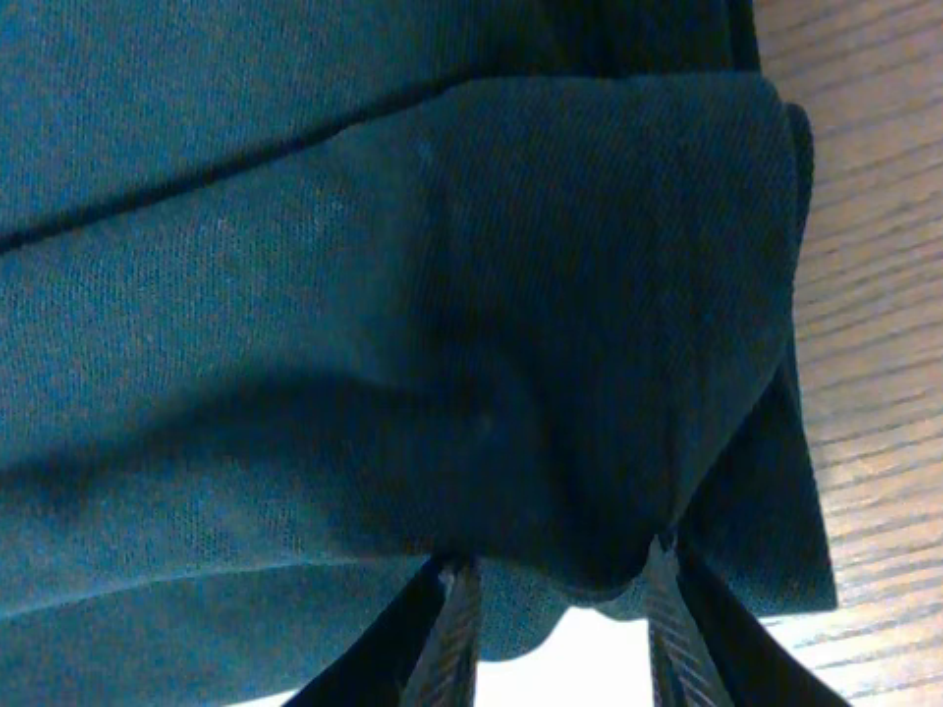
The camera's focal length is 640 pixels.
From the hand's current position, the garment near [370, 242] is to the left.
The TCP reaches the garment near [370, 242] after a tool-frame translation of 2.9 cm to the left, 4.5 cm up and 2.4 cm forward.
